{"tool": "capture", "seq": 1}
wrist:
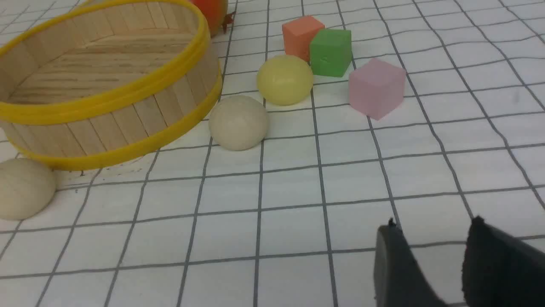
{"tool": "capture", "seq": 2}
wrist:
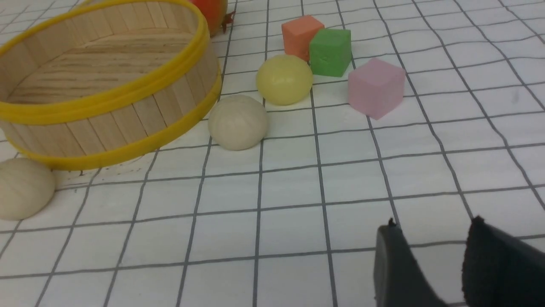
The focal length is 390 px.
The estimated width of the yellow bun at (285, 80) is 5.5 centimeters.
